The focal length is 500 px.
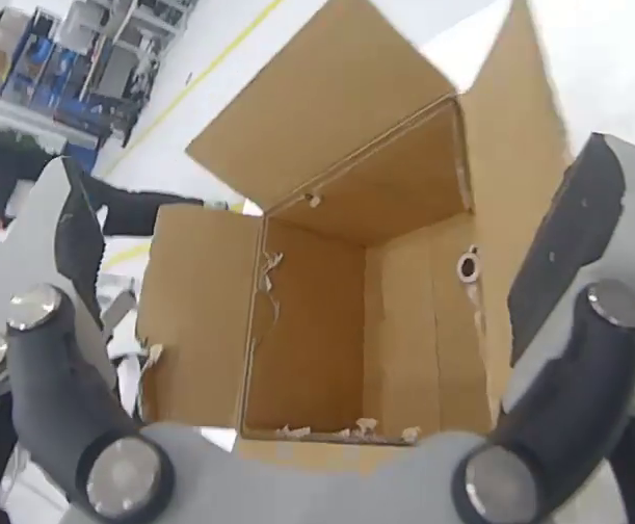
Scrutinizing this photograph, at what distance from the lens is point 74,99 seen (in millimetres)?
5873

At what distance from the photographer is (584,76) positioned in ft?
1.47

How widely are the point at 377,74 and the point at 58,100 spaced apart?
6.62 metres

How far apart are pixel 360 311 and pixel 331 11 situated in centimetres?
38.6

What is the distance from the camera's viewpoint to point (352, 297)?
25.24 inches

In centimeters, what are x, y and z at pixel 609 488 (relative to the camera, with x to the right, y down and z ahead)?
(21.0, 16.3, 38.8)

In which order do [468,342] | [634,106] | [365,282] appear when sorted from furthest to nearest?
[365,282] > [468,342] > [634,106]

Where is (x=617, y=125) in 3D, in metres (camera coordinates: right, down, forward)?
(0.265, -0.116, 0.415)

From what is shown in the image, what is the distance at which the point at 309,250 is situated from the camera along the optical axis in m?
0.61

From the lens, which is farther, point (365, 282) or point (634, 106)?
point (365, 282)

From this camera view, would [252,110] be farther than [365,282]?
No

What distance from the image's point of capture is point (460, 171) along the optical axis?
0.46 m

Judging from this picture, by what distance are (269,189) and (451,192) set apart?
198 mm

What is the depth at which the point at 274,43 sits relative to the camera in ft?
9.03

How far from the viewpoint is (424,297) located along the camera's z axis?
1.864 feet

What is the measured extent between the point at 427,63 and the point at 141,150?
4920mm

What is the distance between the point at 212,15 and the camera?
4066 millimetres

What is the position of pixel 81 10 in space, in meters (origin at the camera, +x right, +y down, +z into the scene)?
(-2.701, -2.760, 5.135)

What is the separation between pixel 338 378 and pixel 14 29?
21.703ft

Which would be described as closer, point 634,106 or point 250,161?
point 634,106

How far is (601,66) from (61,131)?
273.12 inches

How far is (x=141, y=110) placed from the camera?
17.510 feet

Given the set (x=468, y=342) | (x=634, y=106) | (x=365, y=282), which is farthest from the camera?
(x=365, y=282)
